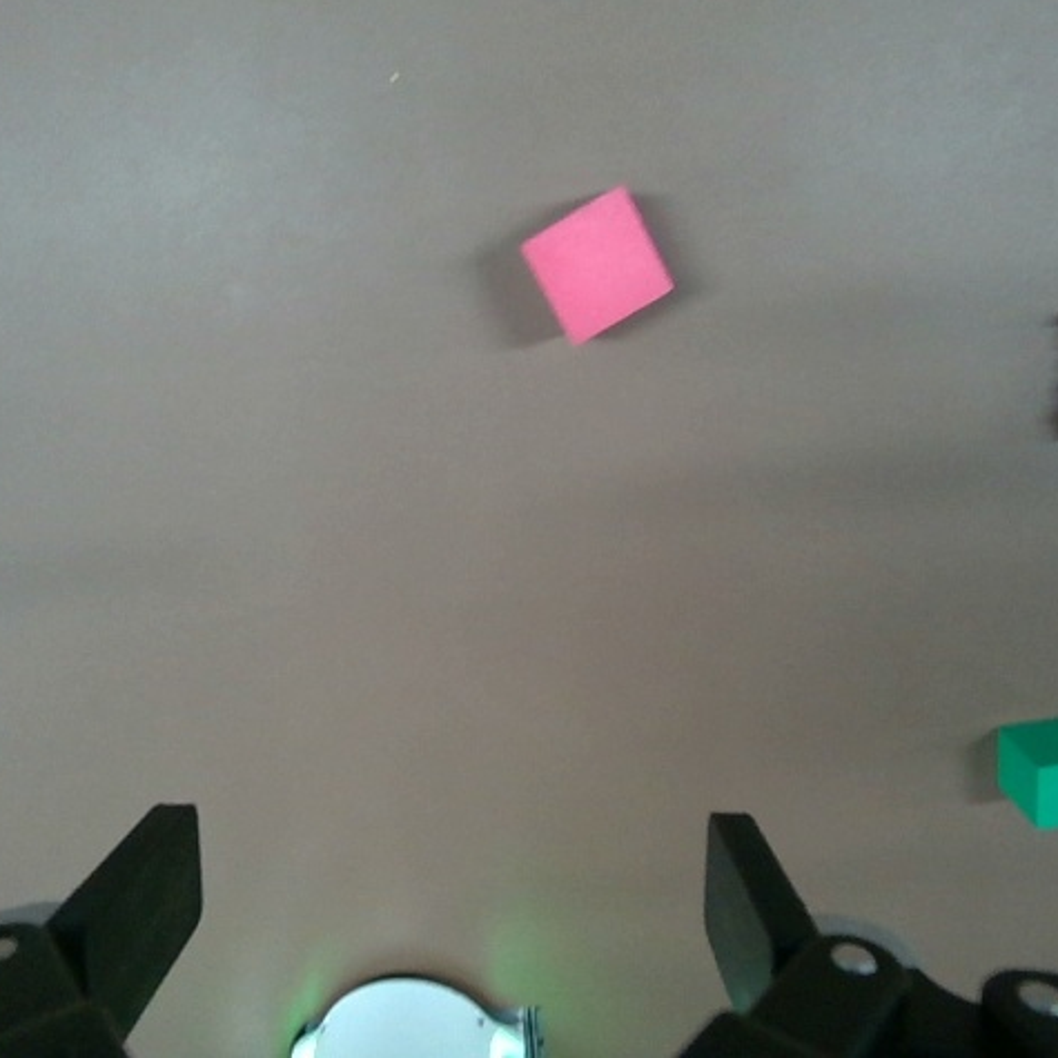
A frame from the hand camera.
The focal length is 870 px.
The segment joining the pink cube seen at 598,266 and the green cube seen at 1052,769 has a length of 433 mm.
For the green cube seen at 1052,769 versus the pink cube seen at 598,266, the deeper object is the green cube.
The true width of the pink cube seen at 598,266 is 61 mm.
